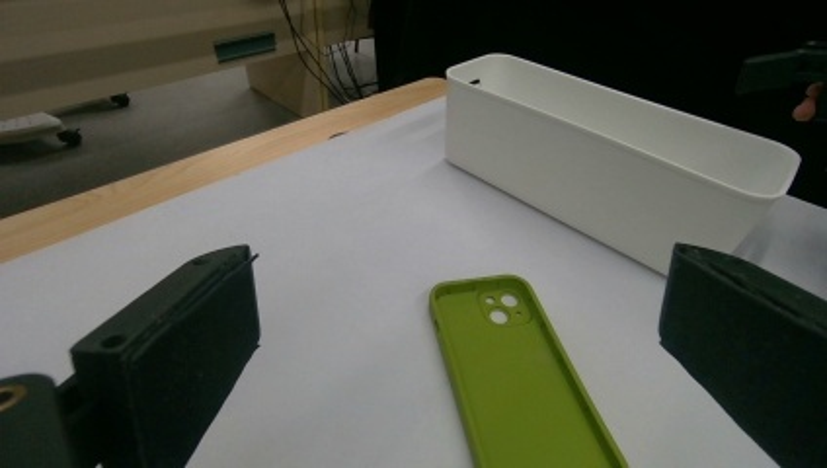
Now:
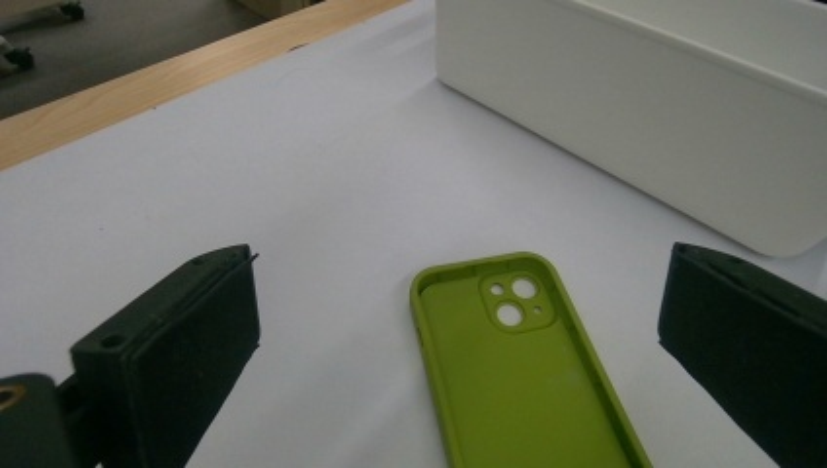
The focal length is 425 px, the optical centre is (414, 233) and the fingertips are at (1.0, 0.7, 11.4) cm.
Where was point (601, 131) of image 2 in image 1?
[564, 196]
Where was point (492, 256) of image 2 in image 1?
[487, 276]
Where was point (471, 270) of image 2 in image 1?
[471, 286]
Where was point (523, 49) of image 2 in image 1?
[507, 140]
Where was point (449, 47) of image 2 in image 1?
[454, 137]
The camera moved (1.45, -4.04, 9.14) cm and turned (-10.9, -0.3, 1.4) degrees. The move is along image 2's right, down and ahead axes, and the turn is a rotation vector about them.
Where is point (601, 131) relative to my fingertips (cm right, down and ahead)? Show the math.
In image 1: (564, 196)
Lens distortion: small
Without the rotation = (564, 196) rotated by (10.9, 0.3, -1.4) degrees = (570, 108)
Disparity in x = 570 - 601 = -31 px
Pixels from centre = 570 - 414 = 156 px
Depth = (focal length * move right - pixels from centre * move ahead) / disparity = (425 * 1.45 - 156 * 9.14) / (-31) = (616.25 - 1425.84) / (-31) = -809.59 / (-31) = 26.1 cm
Right of the camera ~ 11.6 cm
Down from the camera ~ -6.4 cm
From the fingertips = (right, down, depth) - fingertips = (11.6, -6.4, 26.1) - (1.0, 0.7, 11.4) = (10.6, -7.1, 14.7) cm
Between the fingers? no
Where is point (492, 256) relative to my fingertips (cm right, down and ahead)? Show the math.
In image 1: (487, 276)
Lens distortion: small
Without the rotation = (487, 276) rotated by (10.9, 0.3, -1.4) degrees = (489, 193)
Disparity in y = 193 - 256 = -63 px
Pixels from centre = 193 - 233 = -40 px
Depth = (focal length * move down - pixels from centre * move ahead) / disparity = (425 * (-4.04) - (-40) * 9.14) / (-63) = (-1717 - (-365.6)) / (-63) = -1351.4 / (-63) = 21.5 cm
Right of the camera = (x - centre x) * depth / focal length = (492 - 414) * 21.5 / 425 = 3.9 cm
Down from the camera = (y - centre y) * depth / focal length = (256 - 233) * 21.5 / 425 = 1.2 cm
From the fingertips = (right, down, depth) - fingertips = (3.9, 1.2, 21.5) - (1.0, 0.7, 11.4) = (2.9, 0.5, 10.1) cm
Between the fingers? no
